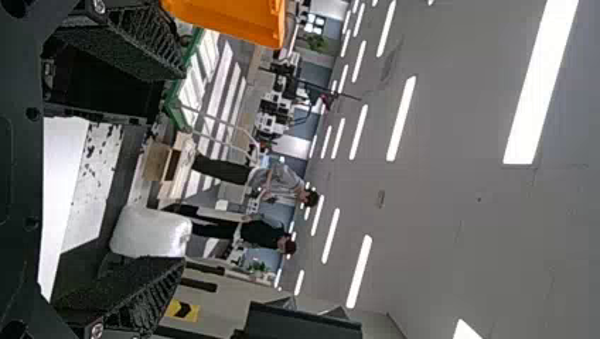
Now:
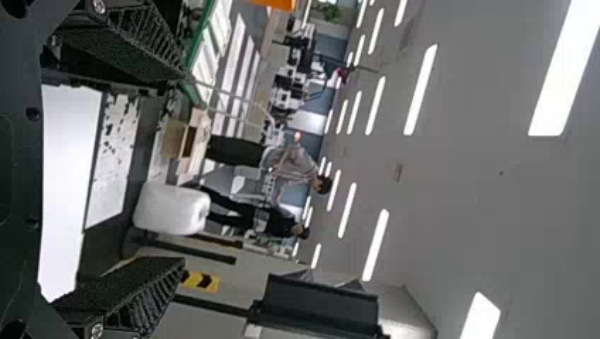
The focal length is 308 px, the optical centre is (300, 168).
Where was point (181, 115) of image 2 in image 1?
[166, 138]
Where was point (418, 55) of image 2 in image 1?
[398, 85]
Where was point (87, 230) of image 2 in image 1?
[62, 255]
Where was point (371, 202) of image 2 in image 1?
[354, 228]
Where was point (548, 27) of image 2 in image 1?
[515, 64]
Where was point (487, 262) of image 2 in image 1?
[468, 288]
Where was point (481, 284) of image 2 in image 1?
[463, 311]
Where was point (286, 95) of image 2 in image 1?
[271, 120]
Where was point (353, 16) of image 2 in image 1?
[337, 46]
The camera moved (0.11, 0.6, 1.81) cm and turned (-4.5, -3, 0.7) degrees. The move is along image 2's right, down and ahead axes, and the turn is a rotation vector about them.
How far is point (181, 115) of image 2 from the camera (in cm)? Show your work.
In image 1: (166, 138)
Lens distortion: small
With the camera's turn undone = (166, 138) rotated by (4.5, 3, -0.7) degrees = (183, 116)
Parallax in x = 183 − 181 = 2 px, too small to triangulate
Estimated depth ≈ 298.2 cm
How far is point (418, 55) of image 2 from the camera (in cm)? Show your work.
In image 1: (398, 85)
Lens distortion: small
With the camera's turn undone = (398, 85) rotated by (4.5, 3, -0.7) degrees = (418, 55)
Parallax in x = 418 − 418 = 0 px, too small to triangulate
Estimated depth ≈ 494.2 cm
